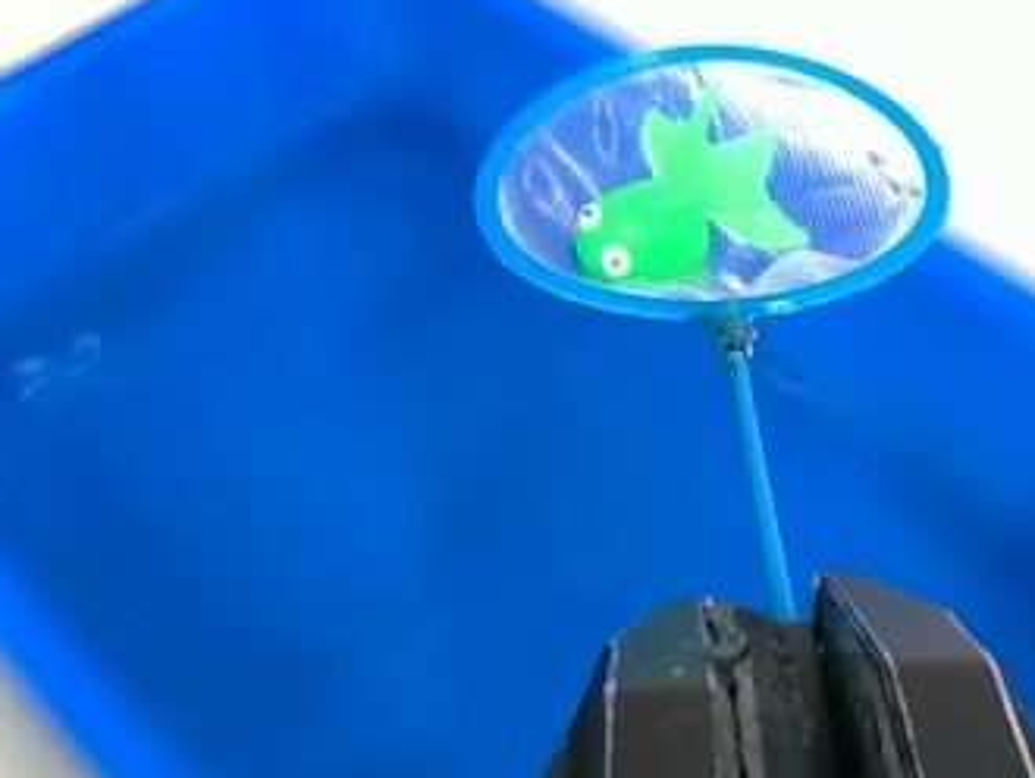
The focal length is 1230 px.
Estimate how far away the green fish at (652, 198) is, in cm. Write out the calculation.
Actual size: about 3.2 cm
Edges: (577, 221), (772, 162)
Size in pixels = sqrt((772 - 577)^2 + (221 - 162)^2) = 204 px
Depth = focal length * actual size / size in pixels = 1230 * 3.2 / 204 = 19.3 cm
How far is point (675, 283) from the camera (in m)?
0.189
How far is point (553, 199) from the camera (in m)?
0.195
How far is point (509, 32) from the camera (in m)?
0.320
